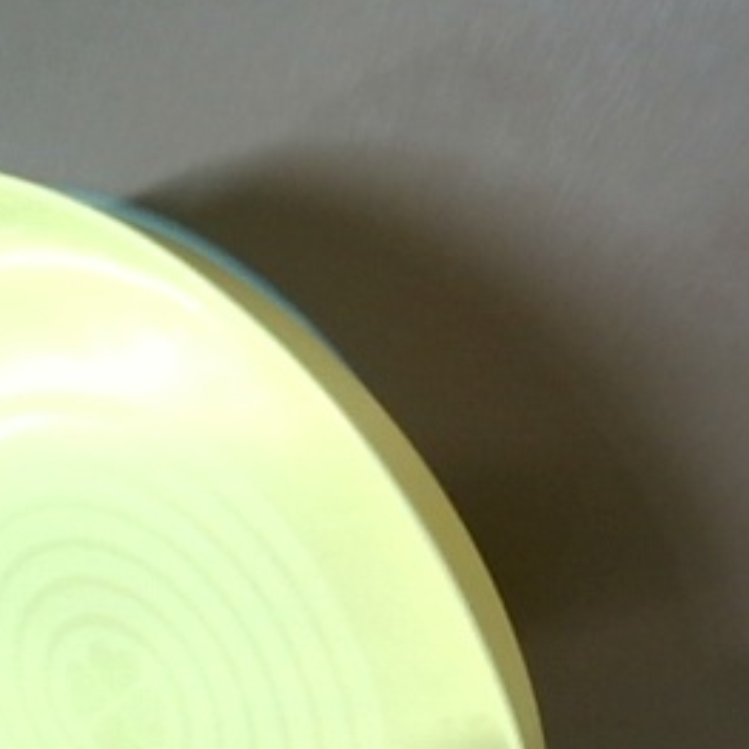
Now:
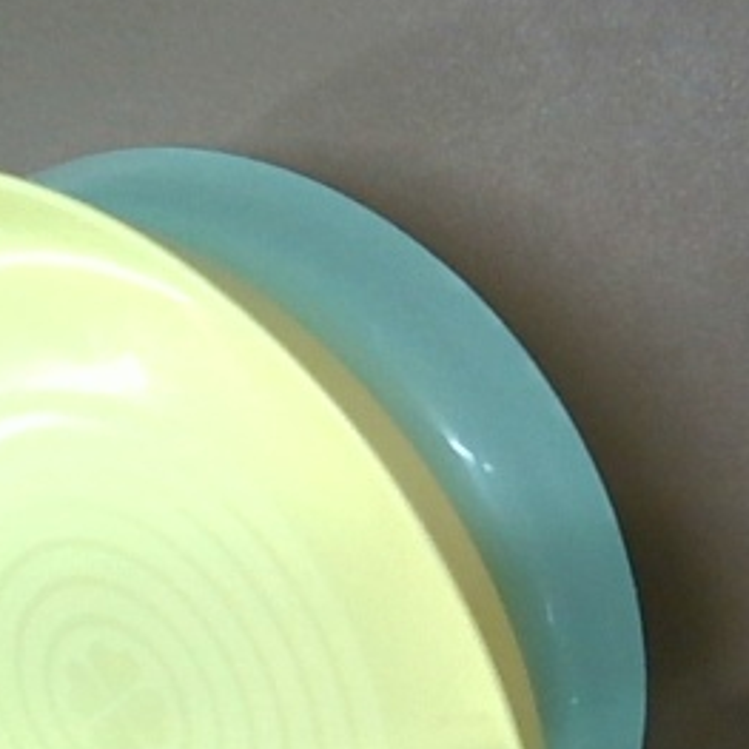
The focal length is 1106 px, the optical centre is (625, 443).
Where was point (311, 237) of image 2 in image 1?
hidden
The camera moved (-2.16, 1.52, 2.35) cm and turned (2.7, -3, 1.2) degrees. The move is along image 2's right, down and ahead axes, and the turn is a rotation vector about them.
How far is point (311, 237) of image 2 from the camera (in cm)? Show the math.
Match in image 1: hidden, so can't triangulate
Depth by eye ≈ 18.2 cm
